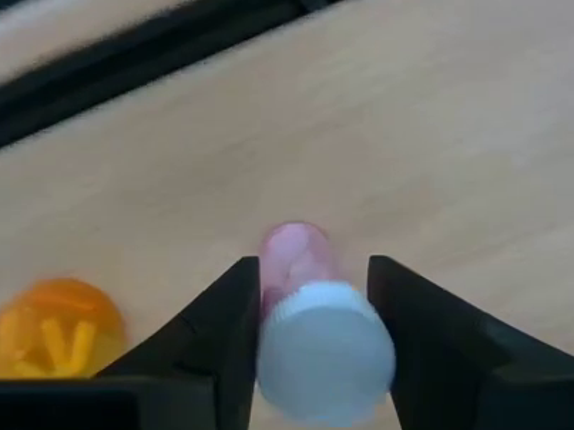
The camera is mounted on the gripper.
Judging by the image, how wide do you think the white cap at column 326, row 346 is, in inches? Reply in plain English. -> To fit around the white cap at column 326, row 346, the fingers should spread 1.0 in.
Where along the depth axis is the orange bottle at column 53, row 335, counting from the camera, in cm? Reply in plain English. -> The distance between the lens and the orange bottle at column 53, row 335 is 13.5 cm.
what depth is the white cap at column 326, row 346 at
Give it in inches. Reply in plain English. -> The white cap at column 326, row 346 is at a depth of 3.2 in.
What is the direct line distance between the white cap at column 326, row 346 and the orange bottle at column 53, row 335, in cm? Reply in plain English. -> The white cap at column 326, row 346 and the orange bottle at column 53, row 335 are 9.2 cm apart.
